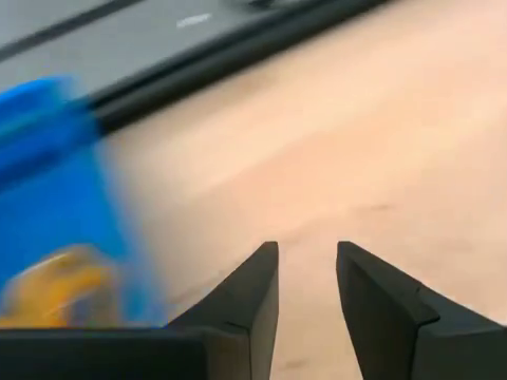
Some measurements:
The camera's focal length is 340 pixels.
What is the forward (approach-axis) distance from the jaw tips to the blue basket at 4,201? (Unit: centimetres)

about 9.0 centimetres

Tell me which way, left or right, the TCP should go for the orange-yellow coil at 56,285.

left

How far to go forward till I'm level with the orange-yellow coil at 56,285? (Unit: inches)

about 1.6 inches

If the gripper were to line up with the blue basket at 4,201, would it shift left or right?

left

